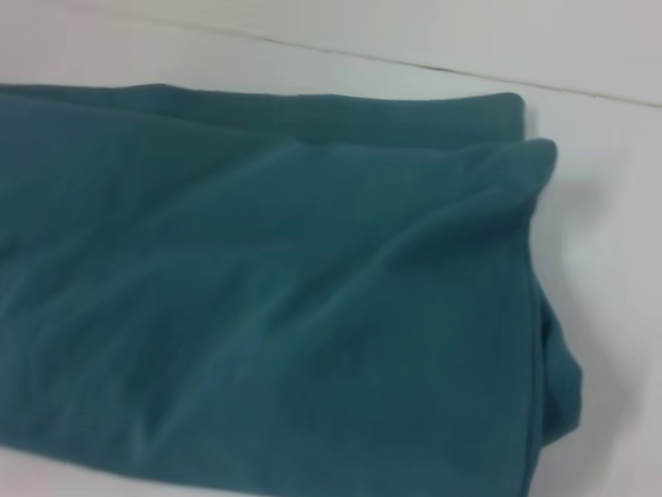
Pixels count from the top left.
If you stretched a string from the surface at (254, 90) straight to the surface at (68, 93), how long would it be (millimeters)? 115 millimeters
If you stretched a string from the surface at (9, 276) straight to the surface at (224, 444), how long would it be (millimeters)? 152 millimeters
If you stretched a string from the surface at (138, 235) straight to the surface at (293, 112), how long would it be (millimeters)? 109 millimeters
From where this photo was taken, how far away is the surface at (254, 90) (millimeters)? 371 millimeters
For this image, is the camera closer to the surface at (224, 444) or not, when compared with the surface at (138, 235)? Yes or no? yes
